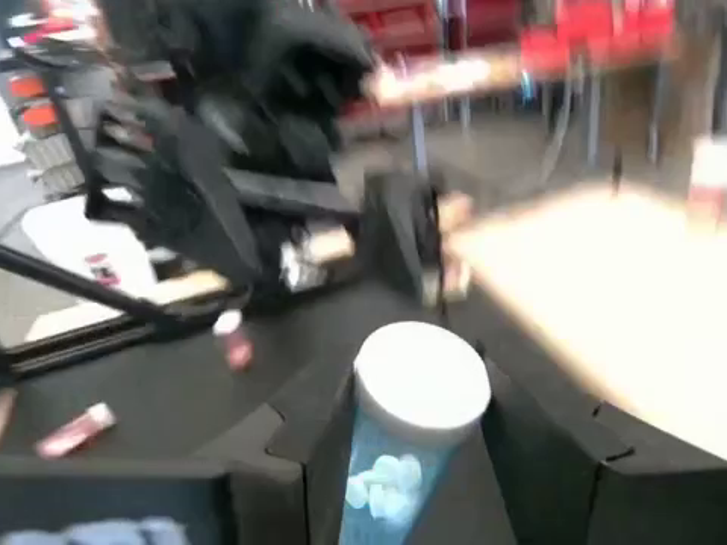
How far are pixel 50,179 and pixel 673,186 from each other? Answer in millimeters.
~3395 millimeters.
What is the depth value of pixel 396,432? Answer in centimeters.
~8.9 centimeters.
